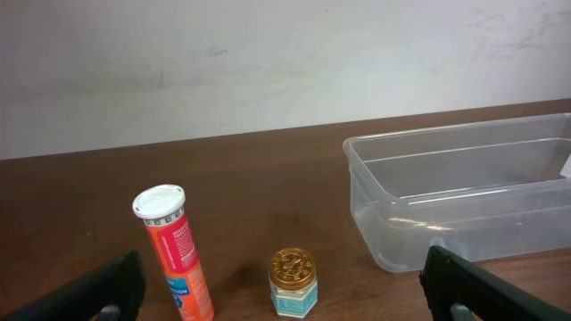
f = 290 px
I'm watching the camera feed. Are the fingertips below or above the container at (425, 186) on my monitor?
Below
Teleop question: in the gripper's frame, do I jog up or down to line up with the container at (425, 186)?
Down
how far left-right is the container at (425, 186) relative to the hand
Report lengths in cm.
19 centimeters right
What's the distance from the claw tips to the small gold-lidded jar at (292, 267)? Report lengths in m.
0.16 meters
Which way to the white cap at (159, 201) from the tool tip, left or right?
Left
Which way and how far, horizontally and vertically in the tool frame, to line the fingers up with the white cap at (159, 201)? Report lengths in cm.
9 centimeters left, then 4 centimeters down
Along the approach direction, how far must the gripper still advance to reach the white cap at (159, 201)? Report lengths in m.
0.09 meters
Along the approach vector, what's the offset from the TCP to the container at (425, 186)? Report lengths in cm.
27 centimeters
